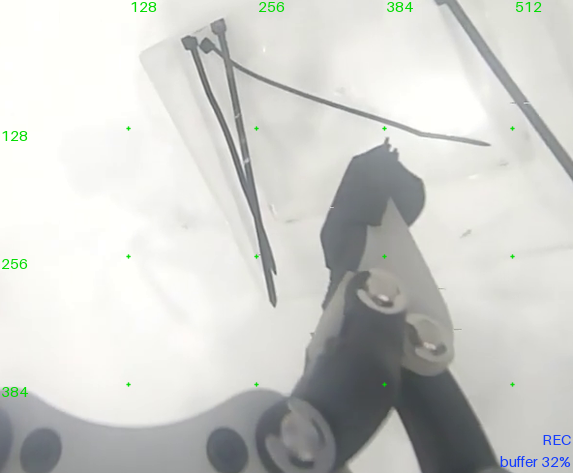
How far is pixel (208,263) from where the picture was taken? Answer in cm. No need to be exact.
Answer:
The distance between the lens and pixel (208,263) is 20 centimeters.
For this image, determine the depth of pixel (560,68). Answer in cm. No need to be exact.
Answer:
The distance from the camera to pixel (560,68) is 16 centimeters.
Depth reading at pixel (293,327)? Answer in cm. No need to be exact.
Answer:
The estimated depth of pixel (293,327) from the camera is 22 centimeters.
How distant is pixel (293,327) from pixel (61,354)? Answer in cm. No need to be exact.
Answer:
Taking depth into account, pixel (61,354) and pixel (293,327) are 14 centimeters apart.
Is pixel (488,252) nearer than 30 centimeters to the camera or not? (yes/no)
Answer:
yes
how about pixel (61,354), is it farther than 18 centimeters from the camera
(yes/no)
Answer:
yes
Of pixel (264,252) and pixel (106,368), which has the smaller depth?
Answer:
Checking pixel (264,252) against pixel (106,368), the one with less depth is pixel (264,252).
